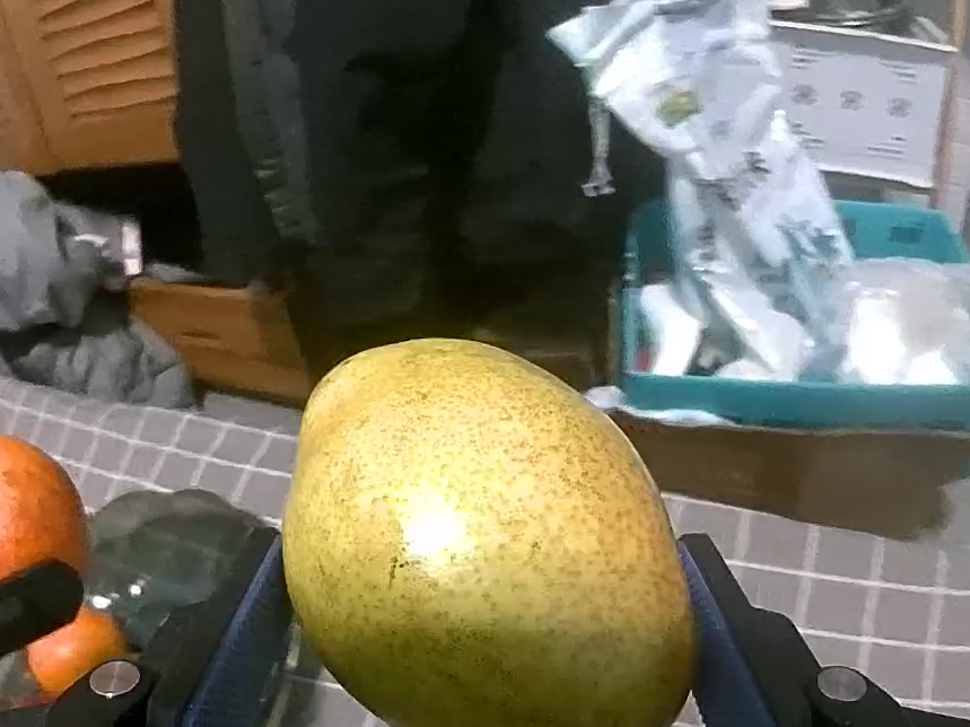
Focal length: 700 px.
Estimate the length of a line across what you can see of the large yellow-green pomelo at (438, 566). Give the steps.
Physical span: about 5.3 cm
Edges: (292, 599), (665, 516)
Apparent span = sqrt((665 - 292)^2 + (599 - 516)^2) = 382 px
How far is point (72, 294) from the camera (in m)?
0.85
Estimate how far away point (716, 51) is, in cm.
53.0
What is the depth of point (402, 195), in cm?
61.9
